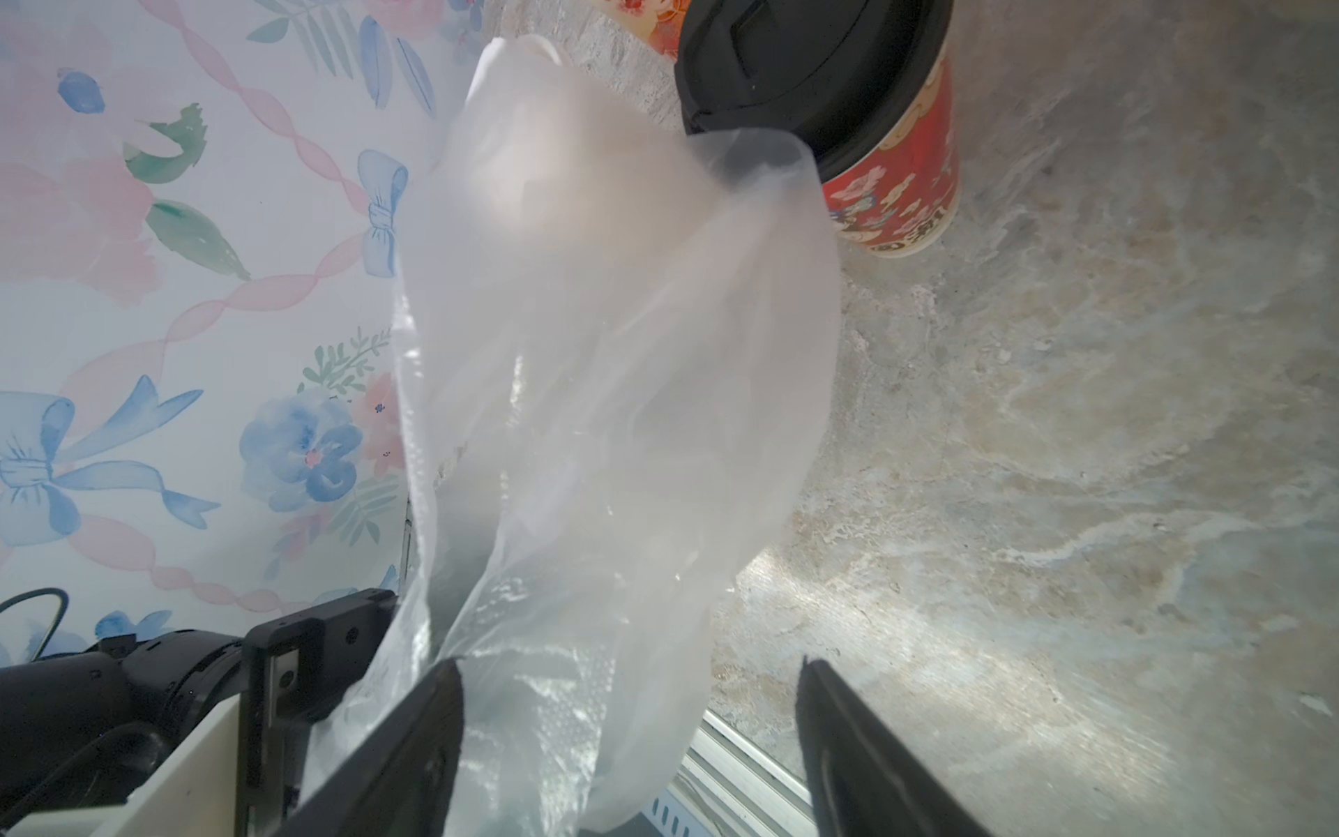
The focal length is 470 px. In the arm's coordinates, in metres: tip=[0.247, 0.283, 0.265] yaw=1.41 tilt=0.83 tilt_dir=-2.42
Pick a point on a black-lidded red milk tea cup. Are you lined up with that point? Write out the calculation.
Black-lidded red milk tea cup: at (835, 88)
Going straight down, the gripper lands at: (911, 516)
Offset right in the picture ≈ 0.016 m (as if seen from straight overhead; perspective puts the point's pixel left of the landing spot)
Offset up in the picture ≈ 0.144 m
Picture right, in the arm's axes = (cos(yaw), sin(yaw)) = (cos(1.41), sin(1.41)) = (0.160, 0.987)
Picture up, in the arm's axes = (-sin(yaw), cos(yaw)) = (-0.987, 0.160)
Move = offset right × picture right + offset up × picture up = 0.016 × (0.160, 0.987) + 0.144 × (-0.987, 0.160) = (-0.140, 0.039) m
Goal = tip + move = (0.247, 0.283) + (-0.140, 0.039) = (0.107, 0.322) m
Length of the move = √((-0.140)² + 0.039²) = 0.145 m
Lined up (within 0.02 m)? 0.145 ≥ 0.02, so no
